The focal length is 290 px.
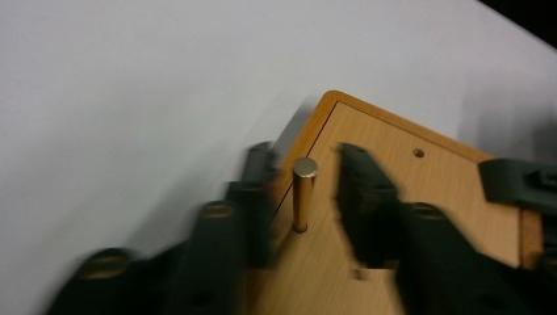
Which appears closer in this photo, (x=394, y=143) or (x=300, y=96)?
(x=394, y=143)

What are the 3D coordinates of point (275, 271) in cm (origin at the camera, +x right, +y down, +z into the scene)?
(-0.1, 3.8, 9.6)

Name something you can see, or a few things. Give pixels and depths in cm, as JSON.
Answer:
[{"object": "block", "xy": [453, 190], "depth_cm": 12.5}, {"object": "brass peg", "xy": [302, 193], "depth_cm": 8.3}]

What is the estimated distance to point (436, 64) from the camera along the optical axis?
0.823ft

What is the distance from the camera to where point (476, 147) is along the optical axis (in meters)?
0.22

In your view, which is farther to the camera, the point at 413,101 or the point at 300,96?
the point at 413,101

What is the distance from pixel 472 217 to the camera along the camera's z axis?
0.381 ft

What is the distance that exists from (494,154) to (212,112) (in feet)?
0.70

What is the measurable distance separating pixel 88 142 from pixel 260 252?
0.11 metres

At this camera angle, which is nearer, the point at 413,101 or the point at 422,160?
the point at 422,160

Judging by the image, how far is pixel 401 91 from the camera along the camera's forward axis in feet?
0.72

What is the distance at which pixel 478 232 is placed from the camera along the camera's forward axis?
0.11 metres

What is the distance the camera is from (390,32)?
0.25 m

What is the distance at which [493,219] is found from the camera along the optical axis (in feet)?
0.39

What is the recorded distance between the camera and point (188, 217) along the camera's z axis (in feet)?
0.42

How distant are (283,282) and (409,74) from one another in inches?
8.09

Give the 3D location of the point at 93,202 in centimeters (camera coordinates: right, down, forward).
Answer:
(-7.8, 1.9, 12.0)

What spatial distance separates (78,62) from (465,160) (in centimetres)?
20.2
